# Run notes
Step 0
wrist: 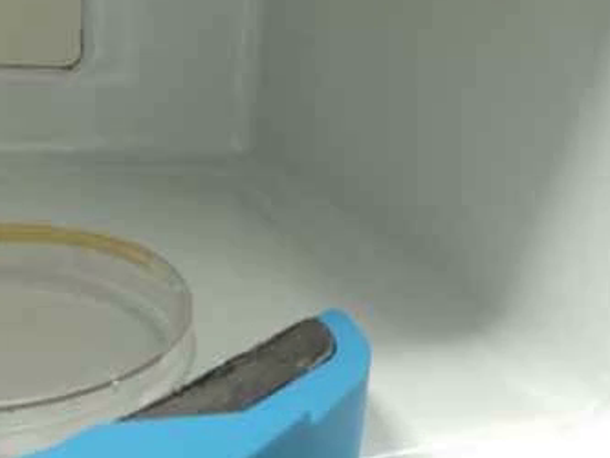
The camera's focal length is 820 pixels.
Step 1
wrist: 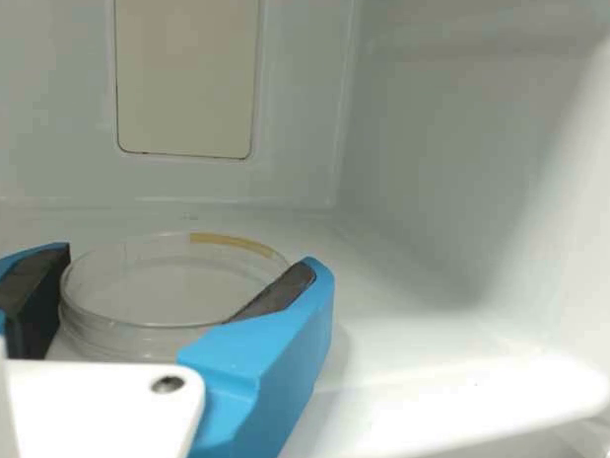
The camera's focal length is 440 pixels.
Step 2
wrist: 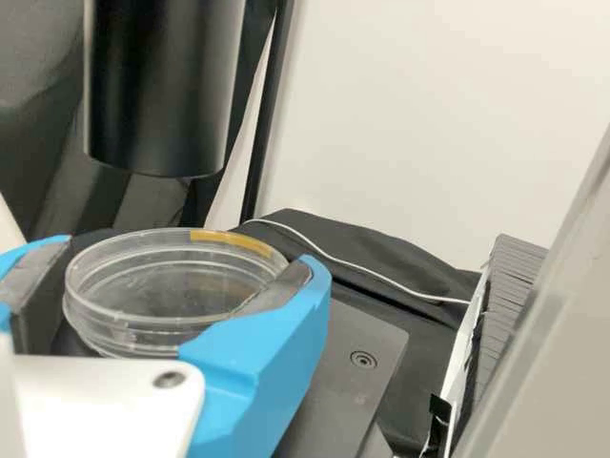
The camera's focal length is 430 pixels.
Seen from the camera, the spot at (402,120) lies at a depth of 29in.
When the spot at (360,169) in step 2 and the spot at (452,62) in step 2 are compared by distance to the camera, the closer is the spot at (452,62) in step 2.
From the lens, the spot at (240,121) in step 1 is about 13in away.
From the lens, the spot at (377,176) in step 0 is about 11in away.
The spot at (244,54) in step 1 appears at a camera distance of 12in.
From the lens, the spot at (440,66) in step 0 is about 10in away.
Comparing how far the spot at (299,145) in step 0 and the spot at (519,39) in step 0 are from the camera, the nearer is the spot at (519,39) in step 0.
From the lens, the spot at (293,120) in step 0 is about 13in away.
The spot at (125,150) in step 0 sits 14in from the camera.
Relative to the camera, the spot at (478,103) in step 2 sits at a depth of 26in.
